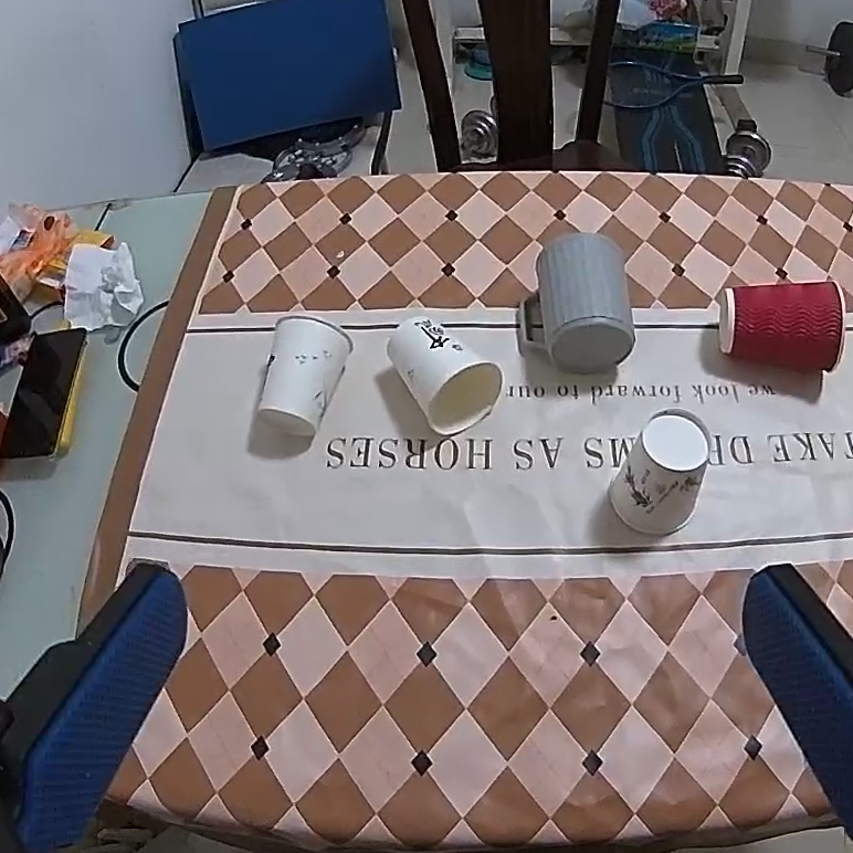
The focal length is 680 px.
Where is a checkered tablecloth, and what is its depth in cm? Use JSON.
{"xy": [567, 683], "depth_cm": 46.1}
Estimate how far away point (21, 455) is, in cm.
57.7
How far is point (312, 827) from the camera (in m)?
0.399
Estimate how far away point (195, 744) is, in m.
0.434
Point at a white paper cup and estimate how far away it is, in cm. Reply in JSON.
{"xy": [302, 376], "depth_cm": 57.3}
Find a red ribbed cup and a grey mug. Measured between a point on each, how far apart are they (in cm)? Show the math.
Red ribbed cup: pixel (782, 326), depth ≈ 56.9 cm
Grey mug: pixel (583, 318), depth ≈ 57.3 cm
Gap across the image ≈ 18.8 cm
Depth gap = 57.3 − 56.9 = 0.4 cm
Straight-line distance = √(gap across the image² + depth gap²) = √(18.8² + 0.4²) = 18.8 cm
